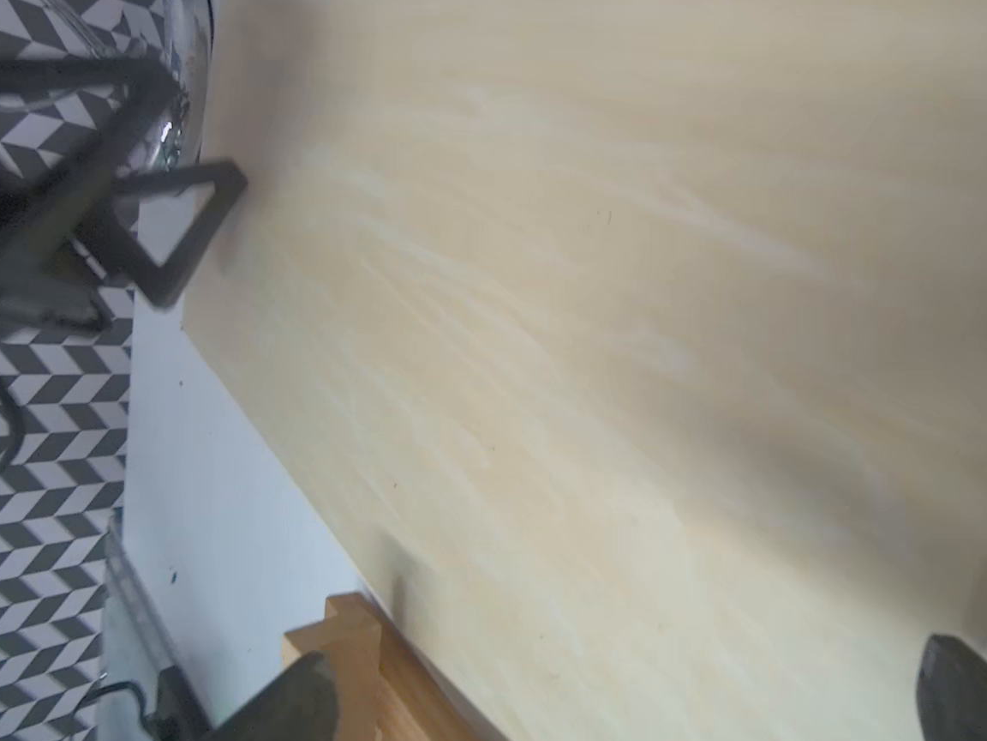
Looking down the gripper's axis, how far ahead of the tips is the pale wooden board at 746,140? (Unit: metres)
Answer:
0.077 metres
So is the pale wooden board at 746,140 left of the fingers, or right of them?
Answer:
right
